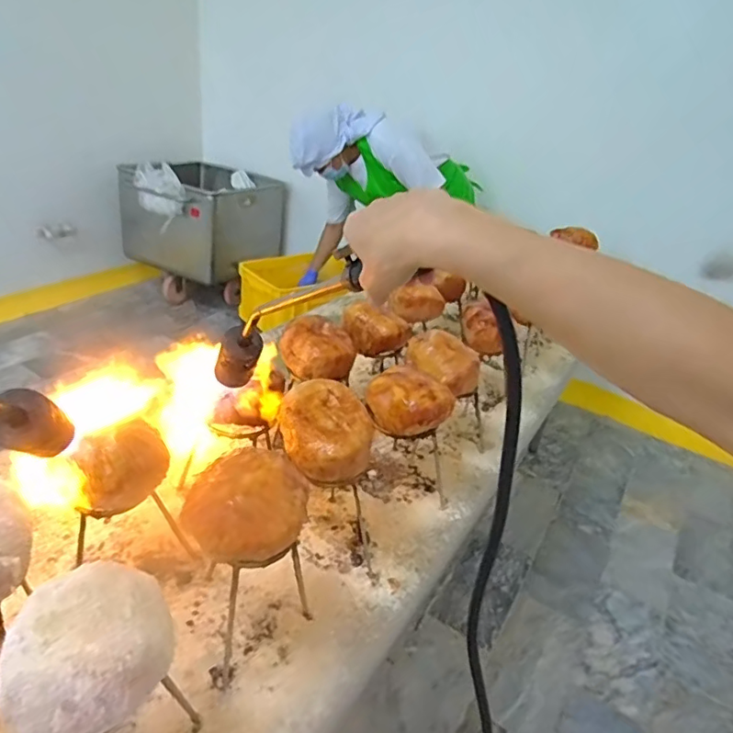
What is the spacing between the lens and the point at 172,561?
76.9cm

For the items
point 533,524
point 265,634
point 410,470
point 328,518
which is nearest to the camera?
point 265,634

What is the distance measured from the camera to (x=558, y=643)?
5.264 ft

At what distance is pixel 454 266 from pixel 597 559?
1.969 metres

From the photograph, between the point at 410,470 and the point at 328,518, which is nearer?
the point at 328,518

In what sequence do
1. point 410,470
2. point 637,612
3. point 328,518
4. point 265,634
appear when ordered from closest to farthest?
point 265,634
point 328,518
point 410,470
point 637,612

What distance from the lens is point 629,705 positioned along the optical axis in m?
1.489

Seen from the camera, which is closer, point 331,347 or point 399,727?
point 331,347

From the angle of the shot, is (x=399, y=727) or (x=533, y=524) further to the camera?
(x=533, y=524)

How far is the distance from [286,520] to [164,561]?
1.011 ft

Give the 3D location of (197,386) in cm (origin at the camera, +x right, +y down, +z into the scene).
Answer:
(-28.5, 3.3, 91.7)

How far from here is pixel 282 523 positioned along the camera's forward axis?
559 millimetres

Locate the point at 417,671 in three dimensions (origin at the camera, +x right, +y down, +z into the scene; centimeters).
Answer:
(13.7, 82.2, 146.9)

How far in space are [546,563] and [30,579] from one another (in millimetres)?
1629

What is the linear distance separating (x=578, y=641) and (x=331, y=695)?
1.284m

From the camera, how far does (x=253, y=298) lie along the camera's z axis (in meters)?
2.681

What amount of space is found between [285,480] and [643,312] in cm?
40.8

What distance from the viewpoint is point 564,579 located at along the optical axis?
1.841 m

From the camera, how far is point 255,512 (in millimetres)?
550

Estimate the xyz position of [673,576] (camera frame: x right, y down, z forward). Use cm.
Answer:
(106.7, 72.9, 189.4)

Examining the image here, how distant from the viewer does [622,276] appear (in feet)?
0.925

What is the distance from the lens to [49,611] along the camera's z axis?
1.338 feet

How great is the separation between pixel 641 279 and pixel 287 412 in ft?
1.790
